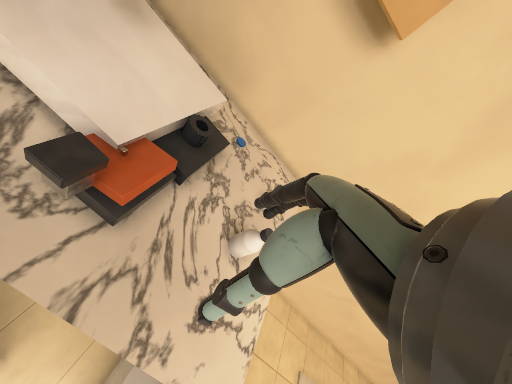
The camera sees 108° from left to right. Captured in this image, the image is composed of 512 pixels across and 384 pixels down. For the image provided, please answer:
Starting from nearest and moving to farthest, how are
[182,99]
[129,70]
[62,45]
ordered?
1. [62,45]
2. [129,70]
3. [182,99]

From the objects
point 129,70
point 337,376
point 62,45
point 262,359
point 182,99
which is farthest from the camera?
point 337,376

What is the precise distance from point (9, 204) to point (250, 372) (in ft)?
5.29

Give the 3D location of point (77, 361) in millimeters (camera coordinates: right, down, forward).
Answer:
(-781, 742, 825)

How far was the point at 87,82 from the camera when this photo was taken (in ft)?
1.19

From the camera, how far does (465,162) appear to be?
2.284 ft

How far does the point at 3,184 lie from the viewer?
1.000 feet

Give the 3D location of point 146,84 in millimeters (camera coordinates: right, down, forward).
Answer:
(-265, -261, 457)

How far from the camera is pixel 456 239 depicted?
37mm

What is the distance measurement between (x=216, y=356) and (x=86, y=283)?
0.30m

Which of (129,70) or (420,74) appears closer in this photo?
(129,70)

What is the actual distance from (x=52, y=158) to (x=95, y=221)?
0.19 metres

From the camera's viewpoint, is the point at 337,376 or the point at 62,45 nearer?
the point at 62,45

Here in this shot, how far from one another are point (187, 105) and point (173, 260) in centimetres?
40.7

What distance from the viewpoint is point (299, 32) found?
0.66 meters

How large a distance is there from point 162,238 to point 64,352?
36.44 inches

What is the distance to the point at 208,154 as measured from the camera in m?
0.57

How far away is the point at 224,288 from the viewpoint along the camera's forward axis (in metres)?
0.10

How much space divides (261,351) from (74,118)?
173.9 cm

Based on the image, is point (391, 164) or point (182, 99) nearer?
point (182, 99)

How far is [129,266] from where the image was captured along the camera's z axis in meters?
0.37

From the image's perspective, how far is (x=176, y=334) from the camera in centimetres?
37.7

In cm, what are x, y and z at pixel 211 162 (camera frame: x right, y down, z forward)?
(-15.0, -9.9, 63.5)
